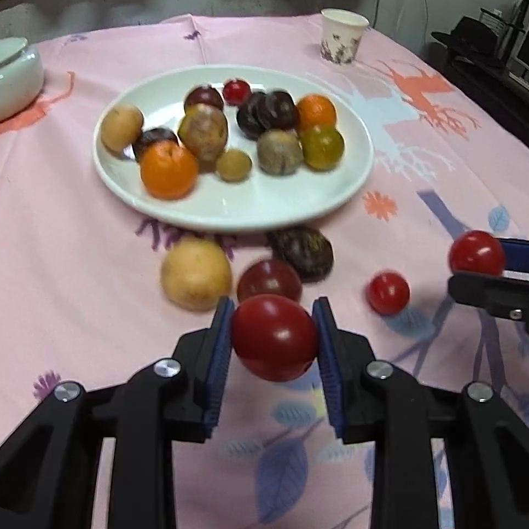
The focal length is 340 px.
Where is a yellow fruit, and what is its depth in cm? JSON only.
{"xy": [196, 275], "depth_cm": 19.2}
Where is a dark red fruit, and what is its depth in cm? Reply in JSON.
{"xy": [275, 346], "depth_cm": 10.0}
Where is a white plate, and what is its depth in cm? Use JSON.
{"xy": [343, 196], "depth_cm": 23.9}
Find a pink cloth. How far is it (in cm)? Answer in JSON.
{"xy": [26, 256], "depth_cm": 20.7}
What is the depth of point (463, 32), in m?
1.030
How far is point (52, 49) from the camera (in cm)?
44.5
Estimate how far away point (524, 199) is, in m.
0.323
